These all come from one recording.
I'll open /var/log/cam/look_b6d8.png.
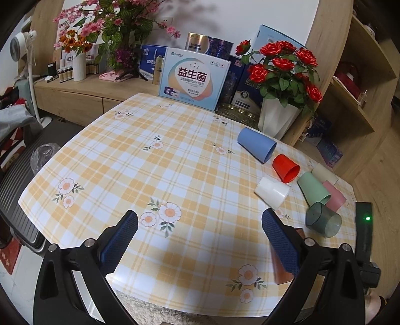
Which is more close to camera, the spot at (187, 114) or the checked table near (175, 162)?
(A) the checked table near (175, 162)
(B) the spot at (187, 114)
(A) the checked table near (175, 162)
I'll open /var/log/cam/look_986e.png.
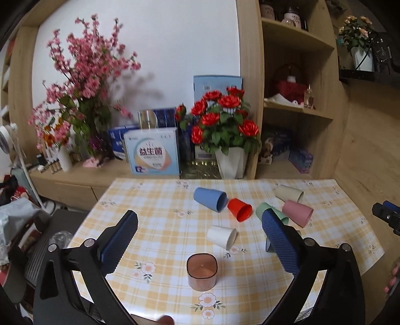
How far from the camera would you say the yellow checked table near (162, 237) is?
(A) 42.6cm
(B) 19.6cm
(A) 42.6cm
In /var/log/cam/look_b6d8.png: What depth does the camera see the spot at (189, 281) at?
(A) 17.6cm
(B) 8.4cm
(A) 17.6cm
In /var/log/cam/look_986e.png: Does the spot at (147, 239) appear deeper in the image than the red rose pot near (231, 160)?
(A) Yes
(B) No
(B) No
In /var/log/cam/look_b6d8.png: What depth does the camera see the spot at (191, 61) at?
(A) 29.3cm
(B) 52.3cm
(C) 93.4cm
(B) 52.3cm
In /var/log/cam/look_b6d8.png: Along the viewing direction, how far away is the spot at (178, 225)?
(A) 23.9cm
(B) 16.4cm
(A) 23.9cm
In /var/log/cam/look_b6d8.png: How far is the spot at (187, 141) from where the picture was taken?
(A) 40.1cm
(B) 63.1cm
(A) 40.1cm
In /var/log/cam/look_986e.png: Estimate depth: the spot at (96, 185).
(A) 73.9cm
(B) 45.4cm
(A) 73.9cm
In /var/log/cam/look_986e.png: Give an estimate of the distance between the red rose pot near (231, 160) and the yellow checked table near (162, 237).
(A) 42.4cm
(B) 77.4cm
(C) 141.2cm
(A) 42.4cm
